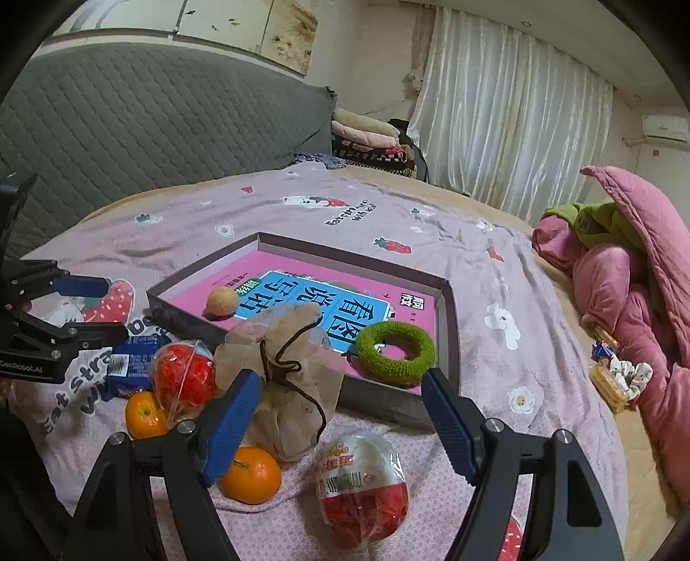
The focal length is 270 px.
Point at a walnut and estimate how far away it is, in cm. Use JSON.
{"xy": [222, 301], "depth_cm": 24.0}
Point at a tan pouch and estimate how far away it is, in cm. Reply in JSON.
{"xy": [289, 380], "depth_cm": 14.5}
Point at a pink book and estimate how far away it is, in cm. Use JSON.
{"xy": [388, 298], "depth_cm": 33.9}
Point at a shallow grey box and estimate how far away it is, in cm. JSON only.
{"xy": [449, 328], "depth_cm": 27.1}
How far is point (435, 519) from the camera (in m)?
0.119
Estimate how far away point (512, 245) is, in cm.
66.1
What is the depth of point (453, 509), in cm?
12.2
